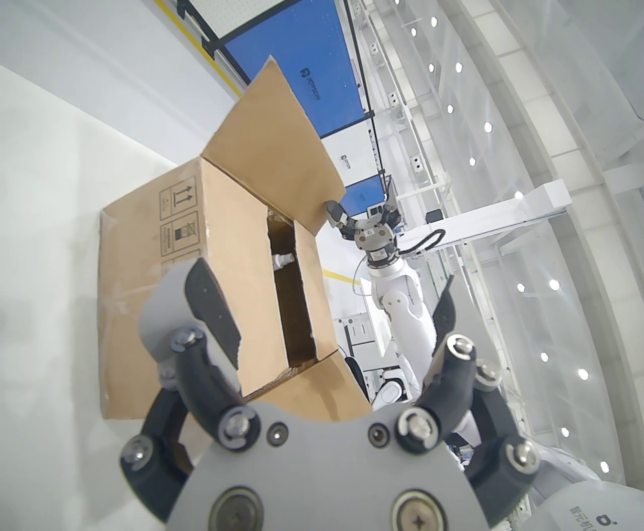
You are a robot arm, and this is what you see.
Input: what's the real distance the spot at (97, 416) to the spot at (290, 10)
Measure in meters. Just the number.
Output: 2.522
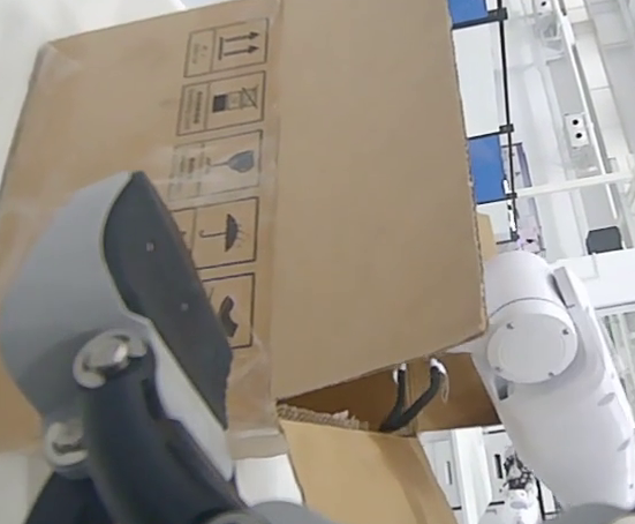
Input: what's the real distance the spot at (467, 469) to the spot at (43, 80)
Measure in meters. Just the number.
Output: 1.787
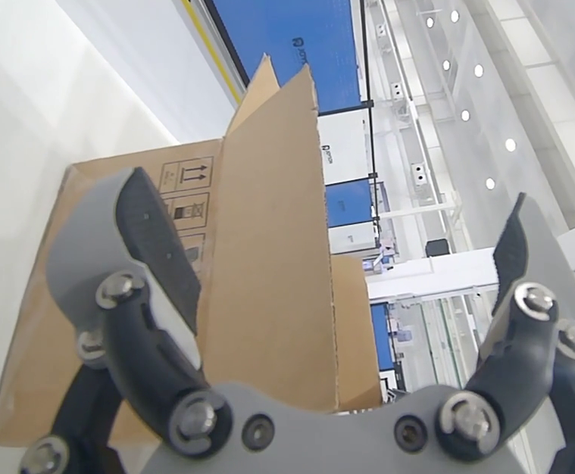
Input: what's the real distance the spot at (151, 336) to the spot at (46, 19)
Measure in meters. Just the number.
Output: 0.418
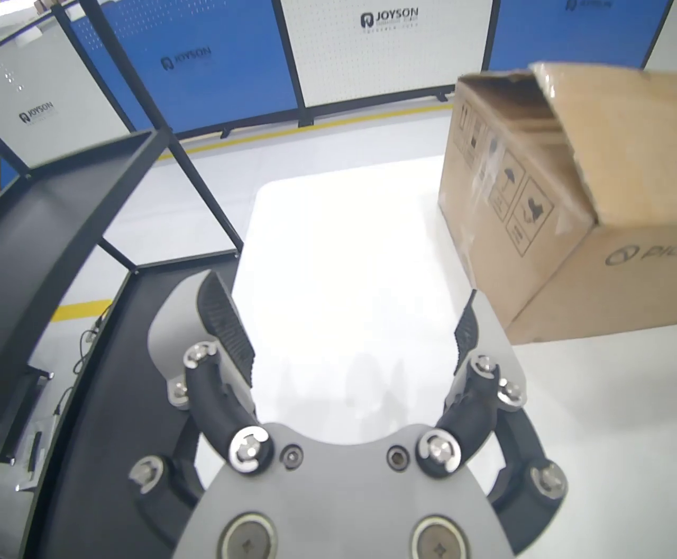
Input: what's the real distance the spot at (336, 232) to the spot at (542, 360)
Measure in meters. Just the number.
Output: 0.289
